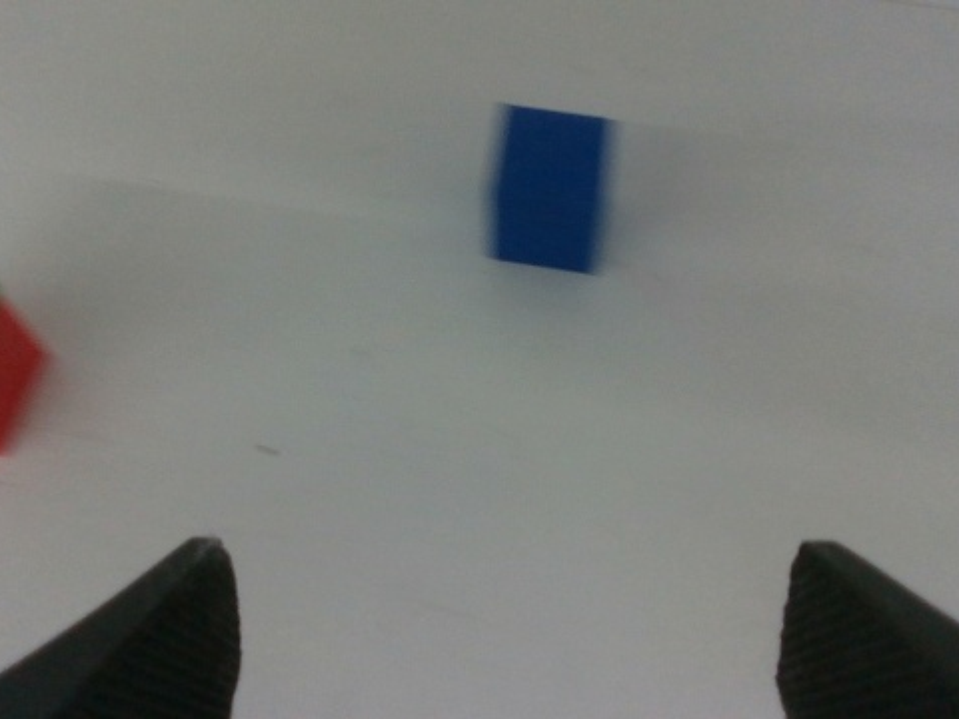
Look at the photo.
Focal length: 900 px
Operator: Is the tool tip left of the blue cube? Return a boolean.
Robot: True
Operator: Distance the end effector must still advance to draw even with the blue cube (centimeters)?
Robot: 29.0
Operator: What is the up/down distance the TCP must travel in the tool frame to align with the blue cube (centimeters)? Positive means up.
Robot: 0.8
